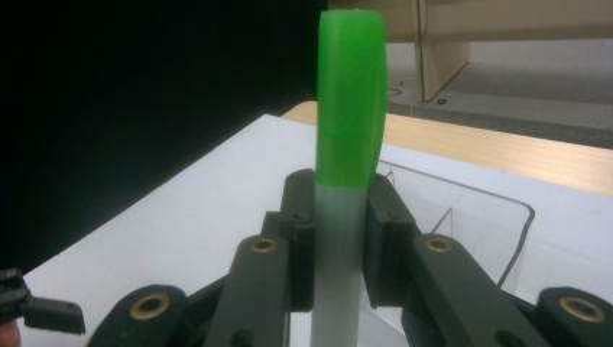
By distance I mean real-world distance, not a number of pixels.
distance from the spot at pixel (373, 236) to the spot at pixel (573, 208) is roughly 11 inches
Looking at the spot at pixel (204, 214) and the spot at pixel (373, 236), the camera sits closer to the spot at pixel (373, 236).
Between the spot at pixel (573, 208) and the spot at pixel (333, 162), the one that comes first in depth is the spot at pixel (333, 162).
